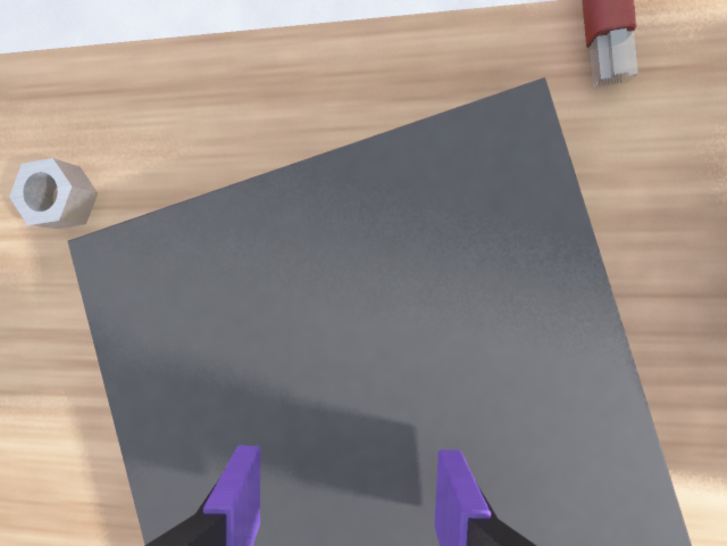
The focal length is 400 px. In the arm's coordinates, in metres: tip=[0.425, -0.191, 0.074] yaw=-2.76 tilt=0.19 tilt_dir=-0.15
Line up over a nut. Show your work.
Nut: at (42, 189)
Going straight down, the gripper lands at: (356, 465)
Gap right in the image ≈ -0.144 m
Gap up in the image ≈ 0.092 m
Image right, in the arm's axes = (cos(yaw), sin(yaw)) = (cos(-2.76), sin(-2.76)) = (-0.928, -0.372)
Image up, in the arm's axes = (-sin(yaw), cos(yaw)) = (0.372, -0.928)
Move = gap right × image right + gap up × image up = -0.144 × (-0.928, -0.372) + 0.092 × (0.372, -0.928) = (0.168, -0.032) m
Target = tip + move = (0.425, -0.191) + (0.168, -0.032) = (0.593, -0.223) m
Length of the move = √(0.168² + (-0.032)²) = 0.171 m
Already lined up (within 0.02 m)? 0.171 ≥ 0.02, so no
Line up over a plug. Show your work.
Plug: at (610, 40)
Going straight down, the gripper lands at: (356, 465)
Gap right in the image ≈ 0.080 m
Gap up in the image ≈ 0.139 m
Image right, in the arm's axes = (cos(yaw), sin(yaw)) = (cos(-2.76), sin(-2.76)) = (-0.928, -0.372)
Image up, in the arm's axes = (-sin(yaw), cos(yaw)) = (0.372, -0.928)
Move = gap right × image right + gap up × image up = 0.080 × (-0.928, -0.372) + 0.139 × (0.372, -0.928) = (-0.023, -0.159) m
Target = tip + move = (0.425, -0.191) + (-0.023, -0.159) = (0.402, -0.350) m
Length of the move = √((-0.023)² + (-0.159)²) = 0.161 m
Already lined up (within 0.02 m)? 0.161 ≥ 0.02, so no
